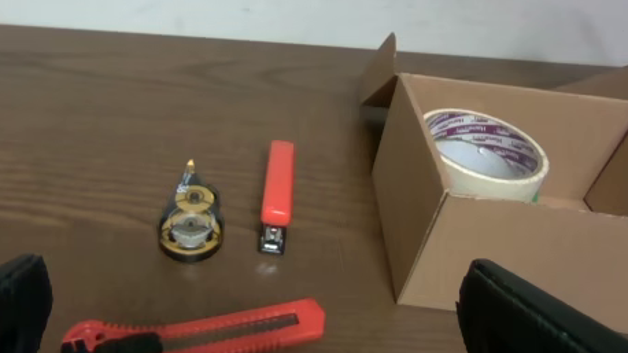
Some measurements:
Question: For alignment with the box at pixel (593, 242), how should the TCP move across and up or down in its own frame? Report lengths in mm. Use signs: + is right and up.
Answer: [+182, -88]

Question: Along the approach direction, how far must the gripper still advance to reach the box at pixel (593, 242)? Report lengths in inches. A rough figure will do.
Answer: 4

